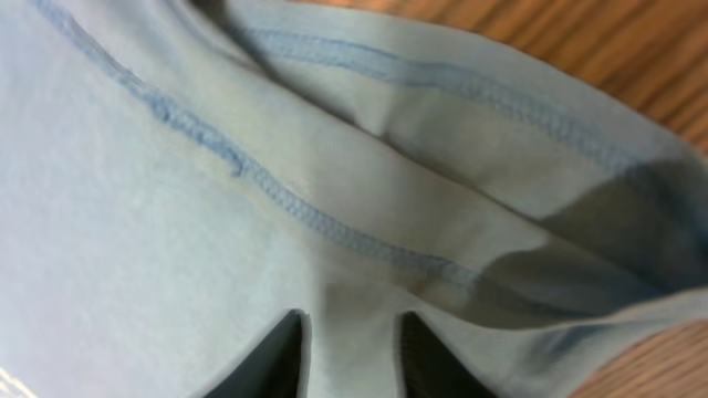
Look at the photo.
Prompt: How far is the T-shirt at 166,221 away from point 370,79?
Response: Somewhere around 88 mm.

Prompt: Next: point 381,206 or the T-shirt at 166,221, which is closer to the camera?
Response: That would be point 381,206.

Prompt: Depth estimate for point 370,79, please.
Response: Its depth is about 100 mm.

